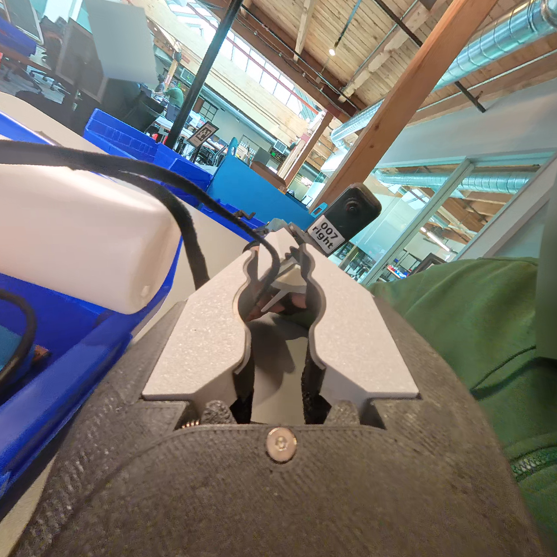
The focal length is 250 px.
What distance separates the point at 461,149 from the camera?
285.7 centimetres

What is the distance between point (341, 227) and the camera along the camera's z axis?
28.1cm

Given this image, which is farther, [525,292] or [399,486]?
[525,292]

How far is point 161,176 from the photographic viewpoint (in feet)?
0.36

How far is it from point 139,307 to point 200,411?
4.40 inches

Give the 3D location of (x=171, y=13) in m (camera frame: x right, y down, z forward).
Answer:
(-1.991, -4.943, 4.612)

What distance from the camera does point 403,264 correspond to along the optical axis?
13.908 ft

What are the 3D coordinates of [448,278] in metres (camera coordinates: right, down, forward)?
(0.236, 0.000, 0.345)

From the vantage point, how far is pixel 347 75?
15.806ft

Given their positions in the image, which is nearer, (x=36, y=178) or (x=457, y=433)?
(x=457, y=433)

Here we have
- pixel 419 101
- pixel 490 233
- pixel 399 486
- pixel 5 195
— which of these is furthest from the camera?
pixel 490 233

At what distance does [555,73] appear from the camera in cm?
219.2

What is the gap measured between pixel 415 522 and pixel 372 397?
0.02m

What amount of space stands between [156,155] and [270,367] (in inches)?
33.86

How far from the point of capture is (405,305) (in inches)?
15.30

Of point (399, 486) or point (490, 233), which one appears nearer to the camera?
point (399, 486)

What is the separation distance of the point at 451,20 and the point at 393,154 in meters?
3.43

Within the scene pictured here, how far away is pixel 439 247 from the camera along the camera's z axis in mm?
4100

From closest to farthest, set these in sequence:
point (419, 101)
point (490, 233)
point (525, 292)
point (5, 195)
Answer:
point (5, 195)
point (525, 292)
point (419, 101)
point (490, 233)

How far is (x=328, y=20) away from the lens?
3.84m

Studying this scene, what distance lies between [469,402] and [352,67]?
19.831 ft

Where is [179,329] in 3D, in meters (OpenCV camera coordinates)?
(-0.032, 0.016, 0.082)

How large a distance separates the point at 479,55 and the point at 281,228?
2.74 m
